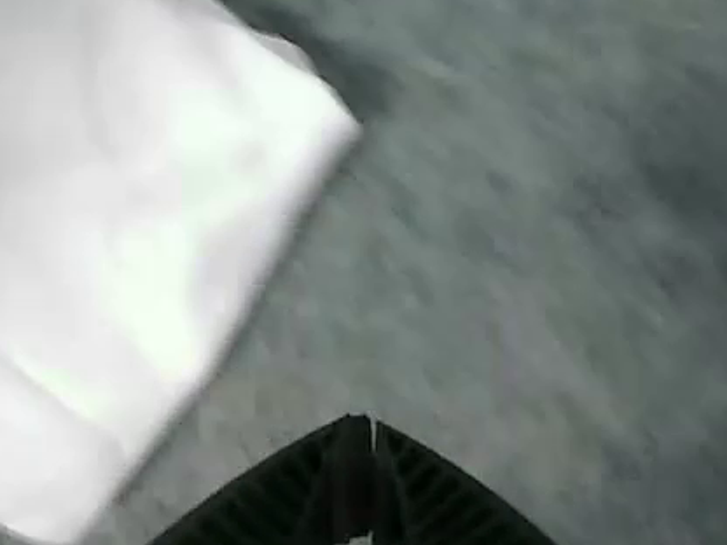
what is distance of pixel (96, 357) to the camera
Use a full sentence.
The distance from the camera to pixel (96, 357) is 239 mm.

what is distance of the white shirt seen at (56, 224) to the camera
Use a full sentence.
The distance from the camera to the white shirt seen at (56, 224) is 230 mm.

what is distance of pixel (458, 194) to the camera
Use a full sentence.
The distance from the camera to pixel (458, 194) is 227 mm.

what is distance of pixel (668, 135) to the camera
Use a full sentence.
The distance from the camera to pixel (668, 135) is 222 mm.

